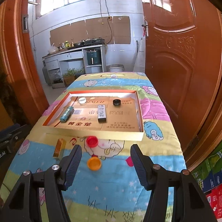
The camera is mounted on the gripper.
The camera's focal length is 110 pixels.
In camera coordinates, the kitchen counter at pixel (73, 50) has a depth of 1541 mm.
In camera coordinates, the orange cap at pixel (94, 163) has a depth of 208 mm.
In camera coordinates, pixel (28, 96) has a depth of 312 mm.
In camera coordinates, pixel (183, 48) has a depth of 446 mm.
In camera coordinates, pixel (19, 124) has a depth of 151 mm.
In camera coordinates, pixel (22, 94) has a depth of 285 mm.
